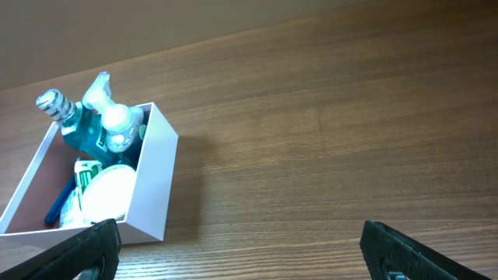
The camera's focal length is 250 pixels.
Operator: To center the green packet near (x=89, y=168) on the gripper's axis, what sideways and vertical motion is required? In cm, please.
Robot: 25.8cm left; 14.1cm down.
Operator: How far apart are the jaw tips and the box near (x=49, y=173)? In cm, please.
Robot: Roughly 44.0cm.
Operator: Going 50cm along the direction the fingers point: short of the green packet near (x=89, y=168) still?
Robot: No.
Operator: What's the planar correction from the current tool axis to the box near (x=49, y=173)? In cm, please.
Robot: 31.8cm left; 14.6cm down.
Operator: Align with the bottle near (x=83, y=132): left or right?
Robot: Left.
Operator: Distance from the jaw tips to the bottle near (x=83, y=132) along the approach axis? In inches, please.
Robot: Roughly 9.6in.
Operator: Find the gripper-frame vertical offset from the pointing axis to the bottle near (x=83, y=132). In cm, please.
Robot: 6.3cm down.
